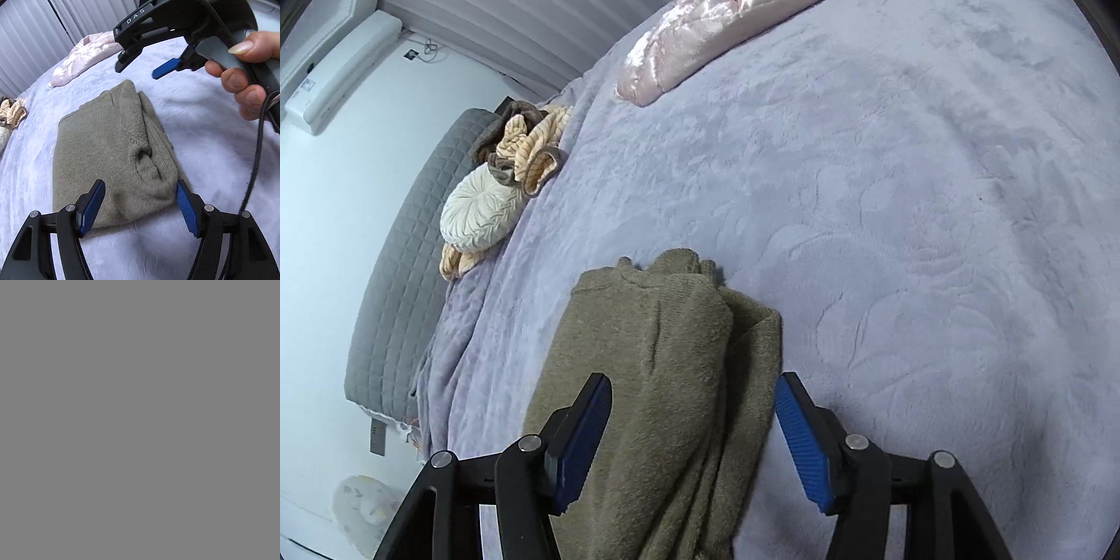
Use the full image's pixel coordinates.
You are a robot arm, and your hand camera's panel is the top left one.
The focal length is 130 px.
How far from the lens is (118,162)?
170mm

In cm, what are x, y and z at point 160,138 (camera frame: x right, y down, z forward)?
(2.7, -0.1, 17.9)

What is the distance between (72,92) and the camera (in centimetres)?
42.0

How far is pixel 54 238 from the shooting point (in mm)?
161

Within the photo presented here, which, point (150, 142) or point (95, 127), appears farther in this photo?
point (95, 127)

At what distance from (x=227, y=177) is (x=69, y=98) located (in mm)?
485

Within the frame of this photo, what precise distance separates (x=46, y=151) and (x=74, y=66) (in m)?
0.436

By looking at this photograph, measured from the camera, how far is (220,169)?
0.153 metres

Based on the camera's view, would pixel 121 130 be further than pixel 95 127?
No

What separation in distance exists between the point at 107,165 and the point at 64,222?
0.118 m

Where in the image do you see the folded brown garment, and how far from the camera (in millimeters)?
(106, 146), 193 millimeters

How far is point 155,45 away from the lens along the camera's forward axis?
0.427 metres

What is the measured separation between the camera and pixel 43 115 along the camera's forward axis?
16.64 inches

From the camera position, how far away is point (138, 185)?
0.144 m

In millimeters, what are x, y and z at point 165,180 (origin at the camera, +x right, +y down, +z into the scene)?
(28, 44, 139)

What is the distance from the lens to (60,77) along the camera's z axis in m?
0.530

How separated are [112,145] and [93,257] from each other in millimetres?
179
